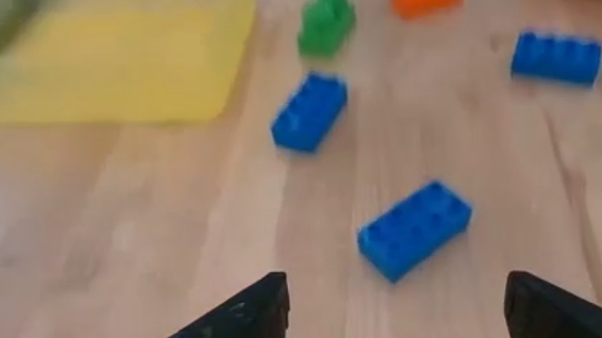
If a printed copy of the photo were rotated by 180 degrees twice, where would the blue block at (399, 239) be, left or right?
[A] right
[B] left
A
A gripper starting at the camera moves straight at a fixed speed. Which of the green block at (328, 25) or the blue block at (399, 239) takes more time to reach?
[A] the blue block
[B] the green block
B
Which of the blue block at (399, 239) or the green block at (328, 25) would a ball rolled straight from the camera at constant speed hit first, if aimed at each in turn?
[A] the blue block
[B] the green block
A
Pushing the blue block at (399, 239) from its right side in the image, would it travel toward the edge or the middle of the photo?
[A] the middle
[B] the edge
A
